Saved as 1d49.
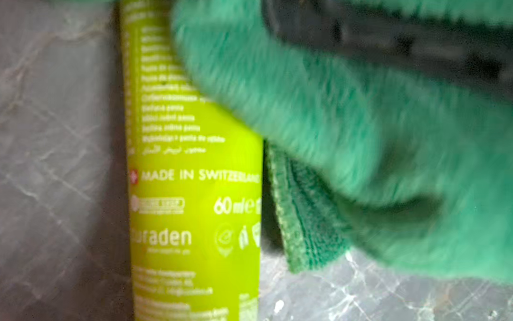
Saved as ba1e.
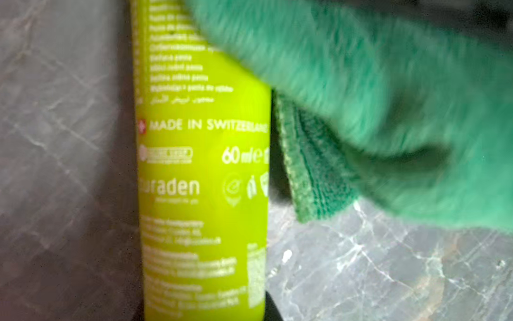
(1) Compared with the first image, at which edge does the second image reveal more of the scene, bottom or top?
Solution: bottom
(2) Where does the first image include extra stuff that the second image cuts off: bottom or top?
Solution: top
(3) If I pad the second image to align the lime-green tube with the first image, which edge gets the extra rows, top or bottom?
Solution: top
